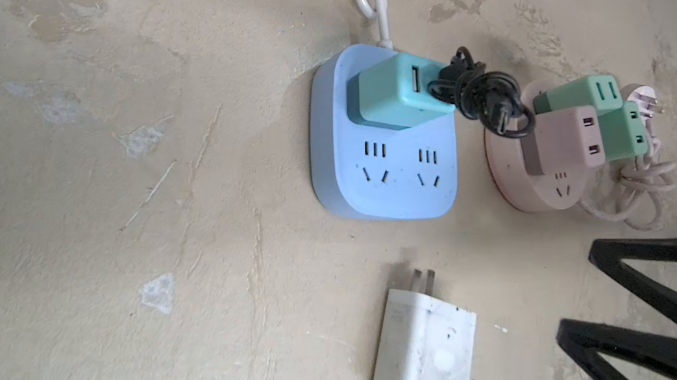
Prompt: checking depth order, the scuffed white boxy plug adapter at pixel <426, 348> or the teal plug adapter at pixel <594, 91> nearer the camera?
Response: the scuffed white boxy plug adapter

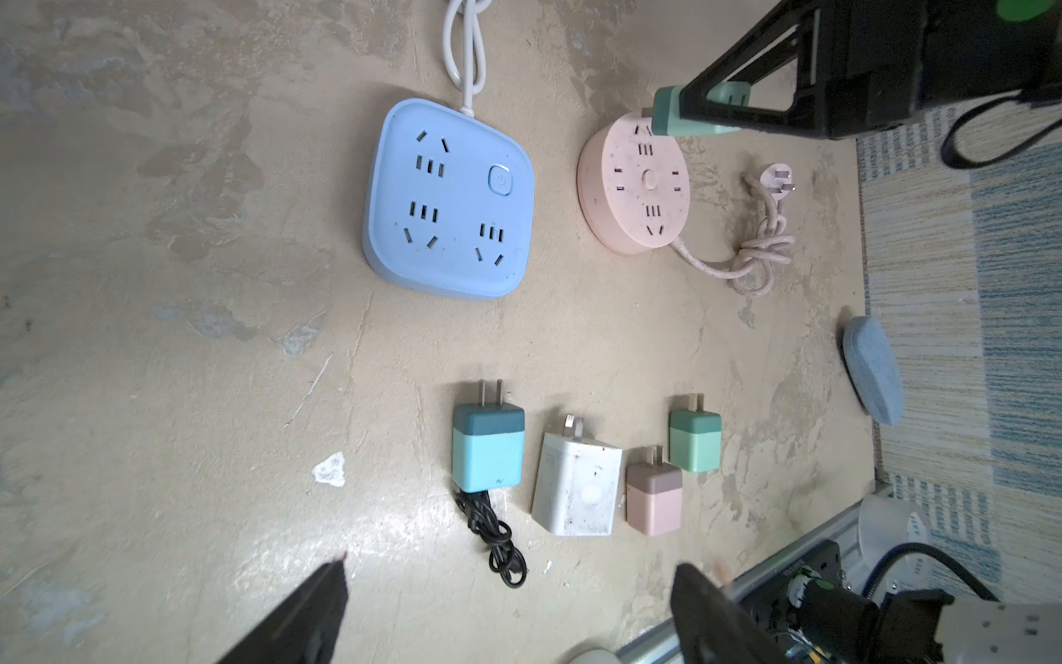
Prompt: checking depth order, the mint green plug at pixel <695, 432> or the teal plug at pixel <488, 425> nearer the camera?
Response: the teal plug

